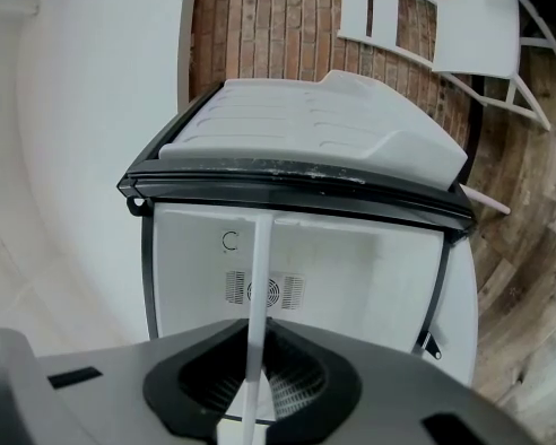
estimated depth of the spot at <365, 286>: 38.4 cm.
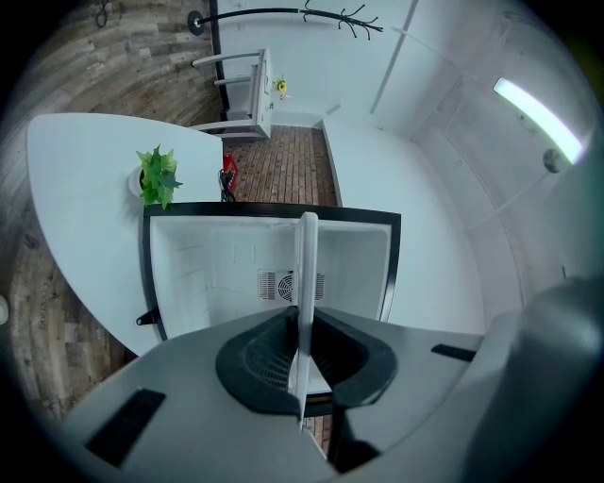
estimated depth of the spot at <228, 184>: 53.2 cm.
